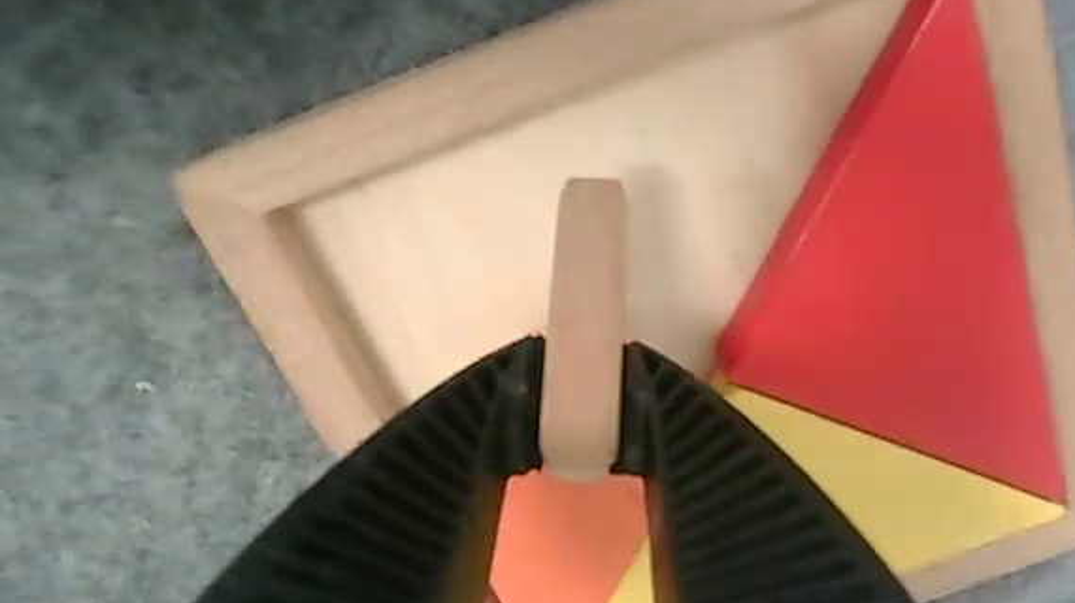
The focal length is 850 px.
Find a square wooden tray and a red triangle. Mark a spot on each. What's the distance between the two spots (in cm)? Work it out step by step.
Square wooden tray: at (374, 228), depth ≈ 12.6 cm
Red triangle: at (881, 319), depth ≈ 13.5 cm
Offset in the image plane ≈ 7.9 cm
Depth offset = 13.5 - 12.6 = 0.9 cm
Distance = √(offset in the image plane² + depth offset²) = √(7.9² + 0.9²) = 8.0 cm
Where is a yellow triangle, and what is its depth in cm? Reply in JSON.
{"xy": [925, 511], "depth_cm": 14.9}
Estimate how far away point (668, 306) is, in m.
0.136
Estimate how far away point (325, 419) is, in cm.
13.1
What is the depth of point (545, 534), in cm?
14.1
